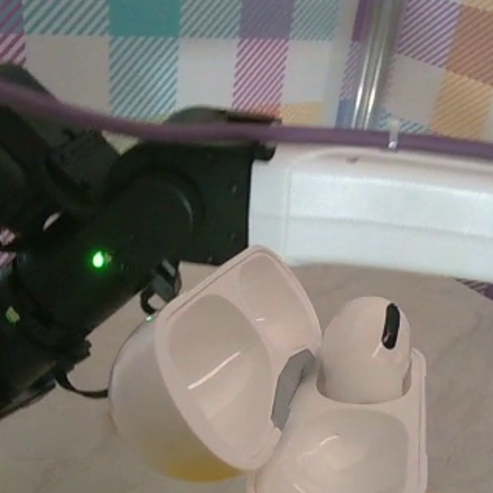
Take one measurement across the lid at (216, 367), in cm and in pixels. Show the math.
Real size ≈ 2.2 cm
Edges: (171, 302), (273, 449)
Size in the image = √((273 - 171)² + (449 - 302)²) = 179 px
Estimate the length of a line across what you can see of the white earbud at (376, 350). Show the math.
Real size ≈ 1.5 cm
Edges: (321, 350), (409, 350)
Size in the image = 409 - 321 = 88 px
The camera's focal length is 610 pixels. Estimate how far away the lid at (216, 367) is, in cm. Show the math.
Depth = focal length × real size / size in the image = 610 × 2.2 / 179 = 7.5 cm
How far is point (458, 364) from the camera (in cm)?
69.9
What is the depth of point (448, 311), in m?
0.798
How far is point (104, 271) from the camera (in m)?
0.286
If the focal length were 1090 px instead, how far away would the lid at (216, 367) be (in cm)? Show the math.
Depth = focal length × real size / size in the image = 1090 × 2.2 / 179 = 13.4 cm
